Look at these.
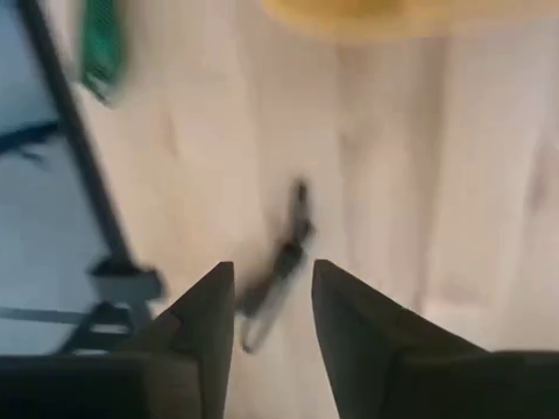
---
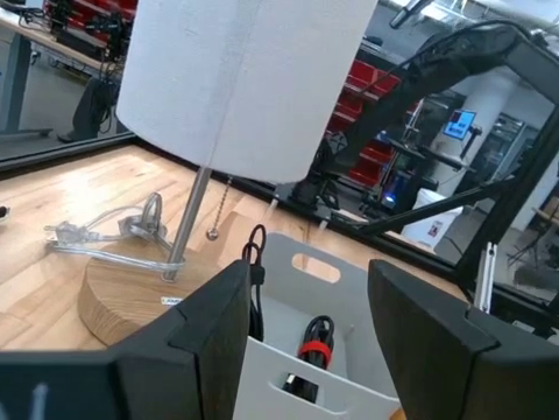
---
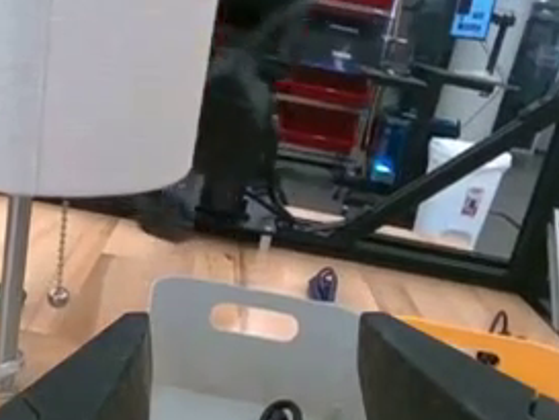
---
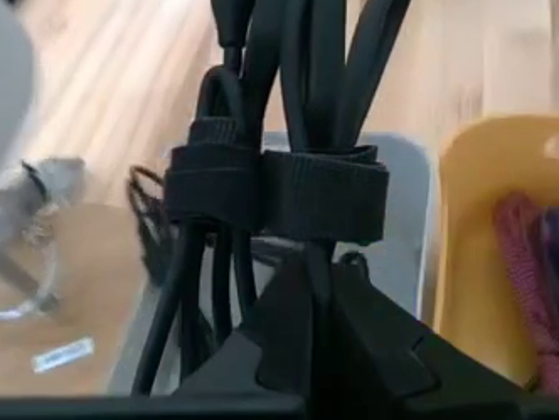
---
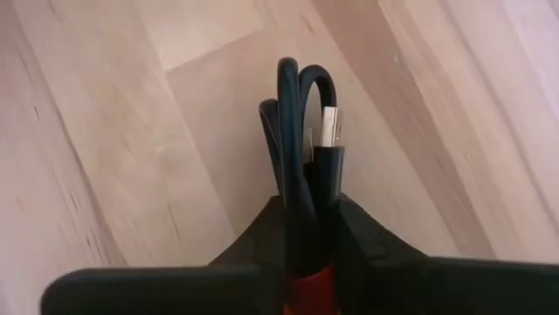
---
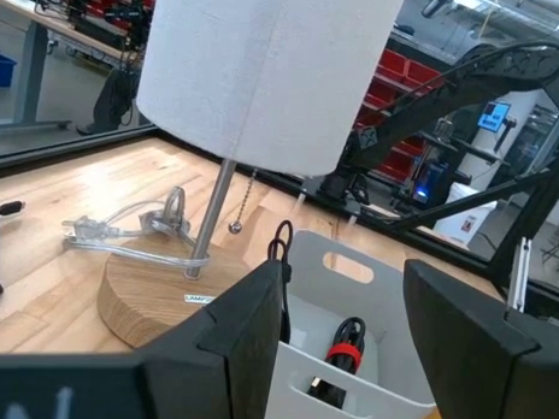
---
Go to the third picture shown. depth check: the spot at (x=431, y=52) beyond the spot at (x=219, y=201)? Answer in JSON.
{"answer": true}

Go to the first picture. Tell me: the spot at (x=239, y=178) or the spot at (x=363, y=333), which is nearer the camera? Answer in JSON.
{"answer": "spot at (x=363, y=333)"}

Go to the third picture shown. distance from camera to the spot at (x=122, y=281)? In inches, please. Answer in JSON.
{"answer_in": 24.3}

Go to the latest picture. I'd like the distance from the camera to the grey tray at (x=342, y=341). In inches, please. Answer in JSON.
{"answer_in": 14.3}

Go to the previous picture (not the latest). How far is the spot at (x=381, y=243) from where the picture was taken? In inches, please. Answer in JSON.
{"answer_in": 2.7}

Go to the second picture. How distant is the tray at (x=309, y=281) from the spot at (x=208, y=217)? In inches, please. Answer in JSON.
{"answer_in": 9.3}

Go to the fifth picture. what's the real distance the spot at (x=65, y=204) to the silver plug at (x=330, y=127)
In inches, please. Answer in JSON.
{"answer_in": 4.2}

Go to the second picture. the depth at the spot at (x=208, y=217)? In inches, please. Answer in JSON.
{"answer_in": 24.3}

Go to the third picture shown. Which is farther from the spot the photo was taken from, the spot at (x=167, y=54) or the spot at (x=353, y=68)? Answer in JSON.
{"answer": "spot at (x=353, y=68)"}

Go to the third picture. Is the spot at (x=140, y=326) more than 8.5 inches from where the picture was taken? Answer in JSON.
{"answer": false}

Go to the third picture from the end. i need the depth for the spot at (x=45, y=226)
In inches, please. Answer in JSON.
{"answer_in": 13.4}

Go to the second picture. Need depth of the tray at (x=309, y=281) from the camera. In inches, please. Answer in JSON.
{"answer_in": 17.8}

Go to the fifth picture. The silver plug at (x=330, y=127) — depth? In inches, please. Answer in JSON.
{"answer_in": 3.8}

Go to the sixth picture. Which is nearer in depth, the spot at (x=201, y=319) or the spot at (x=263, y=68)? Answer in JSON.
{"answer": "spot at (x=201, y=319)"}

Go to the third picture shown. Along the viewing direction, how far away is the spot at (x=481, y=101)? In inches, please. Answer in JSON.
{"answer_in": 174.2}

